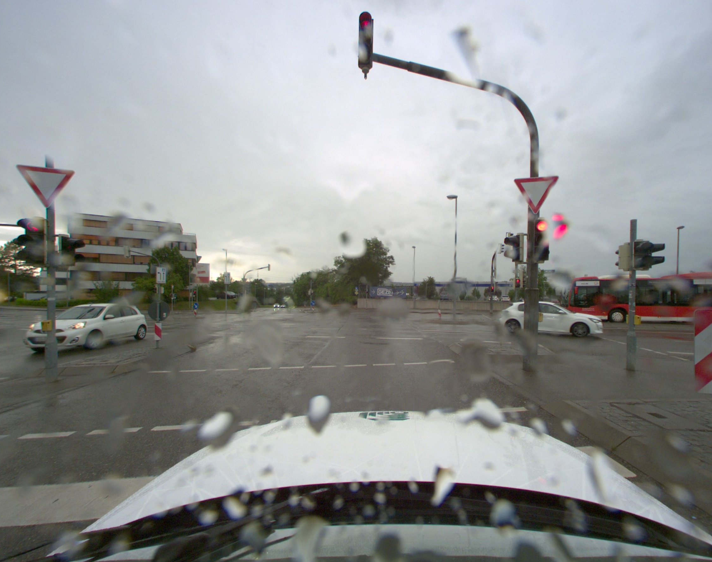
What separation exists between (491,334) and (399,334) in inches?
150

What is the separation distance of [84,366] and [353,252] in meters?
43.3

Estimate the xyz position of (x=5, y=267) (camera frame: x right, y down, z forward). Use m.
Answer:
(-85.86, -2.97, 82.91)

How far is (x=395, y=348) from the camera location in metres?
8.95

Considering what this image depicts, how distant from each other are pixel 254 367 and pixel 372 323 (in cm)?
1169

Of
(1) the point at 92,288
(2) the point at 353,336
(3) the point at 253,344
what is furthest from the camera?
(1) the point at 92,288

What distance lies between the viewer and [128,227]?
6130 centimetres

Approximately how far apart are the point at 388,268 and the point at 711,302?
39.2 m

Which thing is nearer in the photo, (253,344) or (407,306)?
(253,344)

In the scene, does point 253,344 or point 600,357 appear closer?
point 600,357

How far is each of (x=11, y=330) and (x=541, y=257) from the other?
25887mm

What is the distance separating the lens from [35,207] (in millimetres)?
6219

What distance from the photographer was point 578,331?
11.7 metres

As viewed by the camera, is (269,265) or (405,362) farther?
(269,265)

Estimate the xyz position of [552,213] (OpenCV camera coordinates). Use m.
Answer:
(3.99, -1.35, 5.96)

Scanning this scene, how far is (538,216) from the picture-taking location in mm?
6114

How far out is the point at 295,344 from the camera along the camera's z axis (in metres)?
10.5

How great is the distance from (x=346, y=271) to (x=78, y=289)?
47118 mm

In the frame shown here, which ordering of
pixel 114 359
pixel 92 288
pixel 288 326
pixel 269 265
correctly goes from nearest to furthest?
pixel 114 359 < pixel 288 326 < pixel 269 265 < pixel 92 288

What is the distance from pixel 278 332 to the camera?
14.6m

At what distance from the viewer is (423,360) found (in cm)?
706

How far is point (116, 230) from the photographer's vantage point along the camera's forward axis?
60287 mm

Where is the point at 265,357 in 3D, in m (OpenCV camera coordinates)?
(-2.36, 2.01, 8.26)
